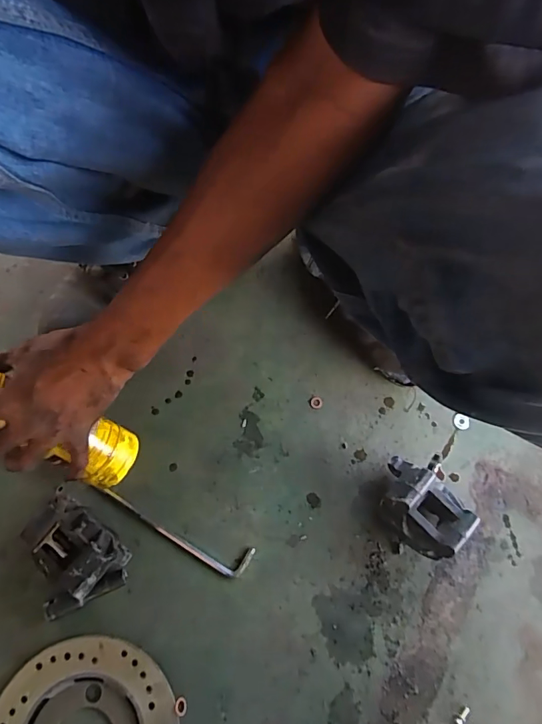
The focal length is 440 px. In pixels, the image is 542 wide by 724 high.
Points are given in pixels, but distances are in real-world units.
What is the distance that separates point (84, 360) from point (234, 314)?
0.22 m

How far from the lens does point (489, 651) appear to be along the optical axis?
0.45 m

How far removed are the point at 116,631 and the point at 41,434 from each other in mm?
222

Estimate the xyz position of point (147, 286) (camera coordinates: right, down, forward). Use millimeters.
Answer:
(-92, -56, 331)

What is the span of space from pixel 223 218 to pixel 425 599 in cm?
42.9

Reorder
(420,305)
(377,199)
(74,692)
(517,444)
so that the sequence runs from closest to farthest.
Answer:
(420,305) → (377,199) → (74,692) → (517,444)

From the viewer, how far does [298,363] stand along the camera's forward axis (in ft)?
1.77

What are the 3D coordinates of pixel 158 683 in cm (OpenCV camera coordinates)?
(-10.8, 30.8, 42.6)

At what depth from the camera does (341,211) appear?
0.871ft

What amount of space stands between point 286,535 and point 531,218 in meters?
0.41

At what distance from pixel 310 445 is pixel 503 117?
38.6 cm

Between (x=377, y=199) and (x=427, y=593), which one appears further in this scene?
(x=427, y=593)

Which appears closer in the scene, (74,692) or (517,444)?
(74,692)

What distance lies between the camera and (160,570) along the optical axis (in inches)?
18.31

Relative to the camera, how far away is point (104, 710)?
41.9 centimetres

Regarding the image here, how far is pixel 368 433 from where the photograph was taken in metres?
0.52

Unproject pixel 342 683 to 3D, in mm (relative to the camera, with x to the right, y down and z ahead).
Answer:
(71, 317, 439)

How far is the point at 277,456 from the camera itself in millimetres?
504

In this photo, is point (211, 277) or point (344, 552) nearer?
point (211, 277)

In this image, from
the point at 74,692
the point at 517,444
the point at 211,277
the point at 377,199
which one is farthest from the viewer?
the point at 517,444

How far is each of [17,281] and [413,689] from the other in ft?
2.11

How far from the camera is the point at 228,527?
47.8 centimetres

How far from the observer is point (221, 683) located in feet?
1.42
